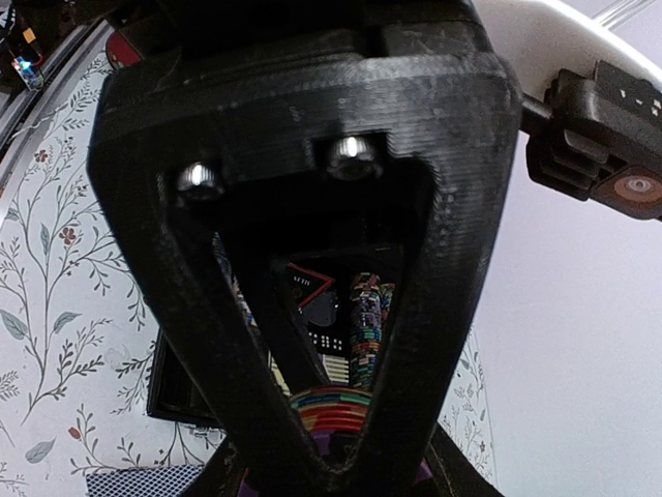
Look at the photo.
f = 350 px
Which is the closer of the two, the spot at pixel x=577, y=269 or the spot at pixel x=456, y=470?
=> The spot at pixel x=456, y=470
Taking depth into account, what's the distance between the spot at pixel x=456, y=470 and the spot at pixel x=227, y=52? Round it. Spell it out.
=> Three inches
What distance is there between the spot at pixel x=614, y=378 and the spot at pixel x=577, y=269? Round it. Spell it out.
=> Seven inches
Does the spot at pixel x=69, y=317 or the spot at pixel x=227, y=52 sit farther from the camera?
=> The spot at pixel x=69, y=317
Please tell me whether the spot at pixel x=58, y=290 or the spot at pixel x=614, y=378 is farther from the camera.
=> The spot at pixel x=614, y=378
